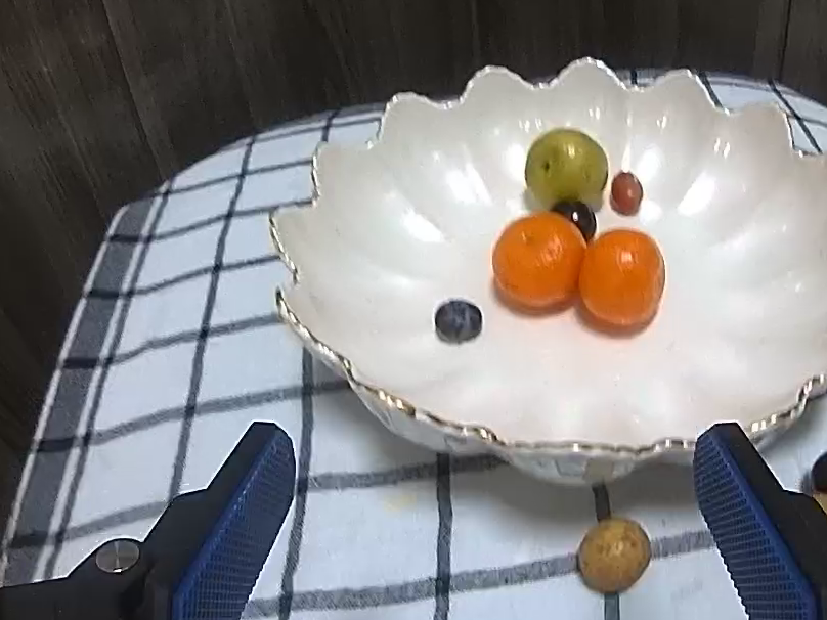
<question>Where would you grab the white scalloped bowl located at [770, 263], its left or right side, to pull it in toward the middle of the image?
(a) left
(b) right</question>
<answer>(a) left</answer>
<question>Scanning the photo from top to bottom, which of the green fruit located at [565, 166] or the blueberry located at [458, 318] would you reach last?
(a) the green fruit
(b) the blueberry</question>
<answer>(b) the blueberry</answer>
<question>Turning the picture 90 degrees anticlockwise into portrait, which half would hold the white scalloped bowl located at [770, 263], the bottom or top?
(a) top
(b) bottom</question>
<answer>(a) top</answer>
